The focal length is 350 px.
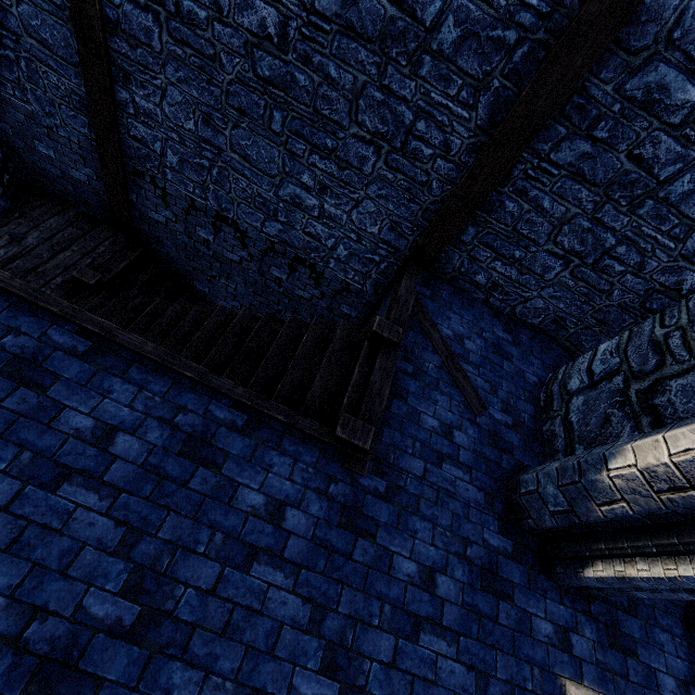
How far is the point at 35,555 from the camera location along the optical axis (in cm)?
227

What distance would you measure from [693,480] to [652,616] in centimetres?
255

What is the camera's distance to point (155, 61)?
4473mm

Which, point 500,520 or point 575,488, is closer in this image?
point 575,488

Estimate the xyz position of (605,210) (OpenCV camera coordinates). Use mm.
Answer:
(3117, -1660, 4199)

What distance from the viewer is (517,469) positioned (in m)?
4.13

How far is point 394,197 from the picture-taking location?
485cm

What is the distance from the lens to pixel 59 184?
6566mm

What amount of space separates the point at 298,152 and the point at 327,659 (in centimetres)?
549

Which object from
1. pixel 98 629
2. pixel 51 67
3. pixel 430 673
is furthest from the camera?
pixel 51 67

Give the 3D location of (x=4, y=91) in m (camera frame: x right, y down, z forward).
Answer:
(-5.38, -4.01, 5.45)

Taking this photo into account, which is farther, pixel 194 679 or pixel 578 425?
pixel 578 425

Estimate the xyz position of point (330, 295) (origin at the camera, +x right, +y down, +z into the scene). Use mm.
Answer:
(-320, -982, 6613)

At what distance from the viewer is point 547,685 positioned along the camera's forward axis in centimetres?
302

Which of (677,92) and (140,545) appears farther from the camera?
(677,92)

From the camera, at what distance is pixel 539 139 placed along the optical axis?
12.7 ft

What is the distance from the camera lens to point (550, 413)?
465cm

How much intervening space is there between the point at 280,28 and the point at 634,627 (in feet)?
24.4

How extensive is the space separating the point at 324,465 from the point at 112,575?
5.63 ft

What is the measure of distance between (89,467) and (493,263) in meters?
5.27

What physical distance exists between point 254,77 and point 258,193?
151 cm

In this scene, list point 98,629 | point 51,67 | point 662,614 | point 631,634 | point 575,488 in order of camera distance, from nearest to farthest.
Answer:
point 98,629 → point 575,488 → point 631,634 → point 662,614 → point 51,67

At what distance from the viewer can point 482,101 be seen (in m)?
3.79
